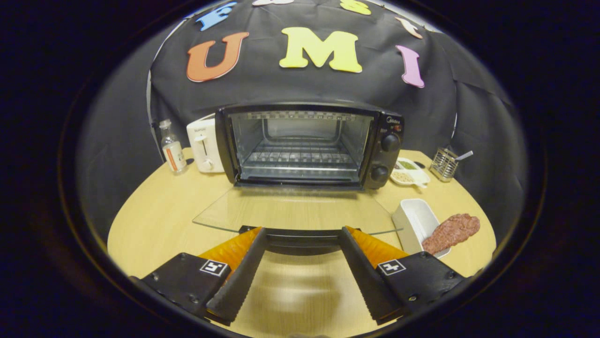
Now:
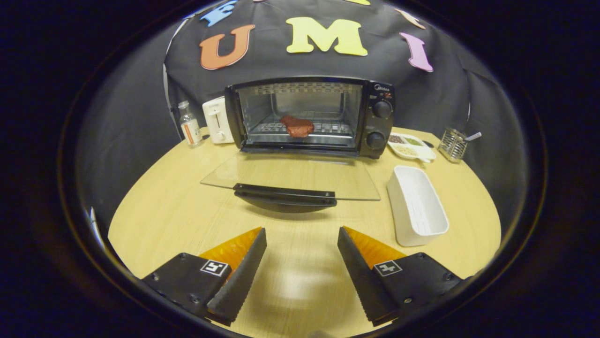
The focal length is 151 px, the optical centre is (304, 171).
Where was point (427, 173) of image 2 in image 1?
[427, 201]
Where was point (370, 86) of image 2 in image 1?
[382, 119]
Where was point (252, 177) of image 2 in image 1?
[253, 217]
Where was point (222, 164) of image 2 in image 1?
[216, 201]
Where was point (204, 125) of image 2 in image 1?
[187, 146]
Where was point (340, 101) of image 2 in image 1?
[336, 126]
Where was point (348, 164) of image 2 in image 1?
[352, 198]
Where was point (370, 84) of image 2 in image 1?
[382, 116]
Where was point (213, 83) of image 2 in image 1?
[198, 98]
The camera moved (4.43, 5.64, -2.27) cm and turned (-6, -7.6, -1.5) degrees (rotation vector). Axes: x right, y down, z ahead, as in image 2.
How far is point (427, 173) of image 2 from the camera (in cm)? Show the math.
Same point in image 1: (427, 201)
Lens distortion: too large to triangulate
Depth ≈ 28.5 cm
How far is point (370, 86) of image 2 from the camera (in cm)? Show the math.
Same point in image 1: (382, 119)
Lens distortion: too large to triangulate
Depth ≈ 21.4 cm
